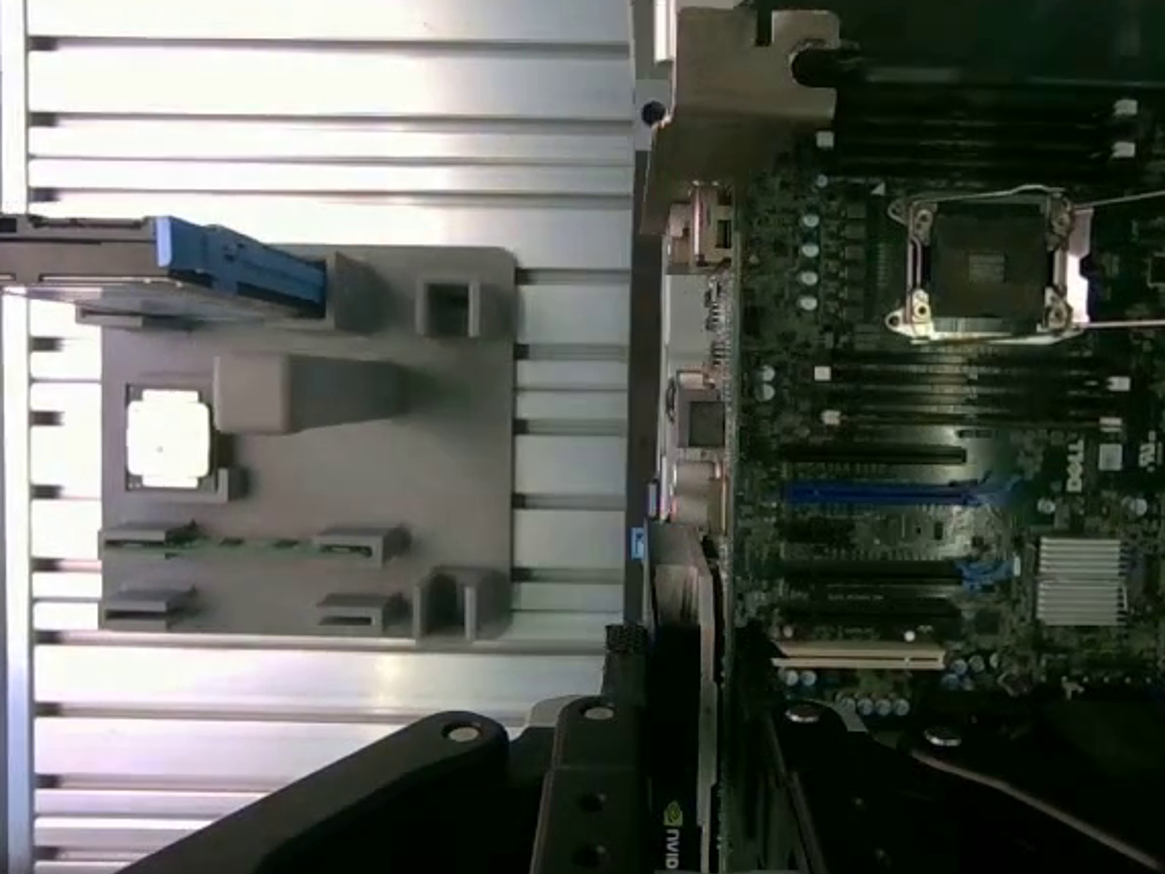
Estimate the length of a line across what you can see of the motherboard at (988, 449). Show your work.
True span ≈ 30.6 cm
Edges: (988, 96), (988, 697)
Apparent span = 697 - 96 = 601 px
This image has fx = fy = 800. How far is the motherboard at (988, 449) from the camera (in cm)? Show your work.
Depth = focal length · true span / apparent span = 800 · 30.6 / 601 = 40.7 cm
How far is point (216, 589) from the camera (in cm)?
42.6
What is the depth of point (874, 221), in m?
0.406
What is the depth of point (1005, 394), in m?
0.407
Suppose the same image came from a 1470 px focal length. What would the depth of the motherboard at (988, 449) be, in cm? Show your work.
Depth = focal length · true span / apparent span = 1470 · 30.6 / 601 = 74.8 cm
